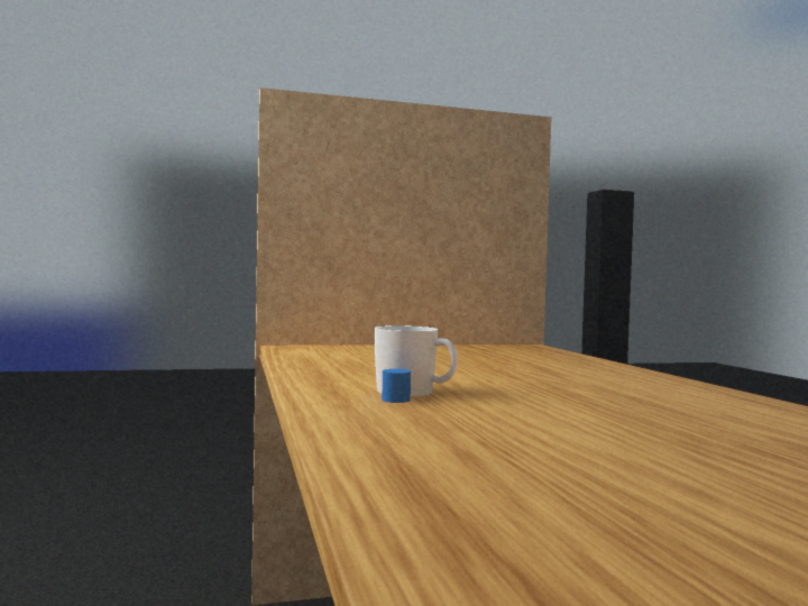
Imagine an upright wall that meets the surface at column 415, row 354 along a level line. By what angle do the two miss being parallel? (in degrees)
3°
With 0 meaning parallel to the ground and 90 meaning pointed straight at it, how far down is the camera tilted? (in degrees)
2°
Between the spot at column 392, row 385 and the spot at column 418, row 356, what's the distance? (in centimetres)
7 cm
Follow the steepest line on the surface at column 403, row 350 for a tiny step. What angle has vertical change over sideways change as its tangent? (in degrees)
88°
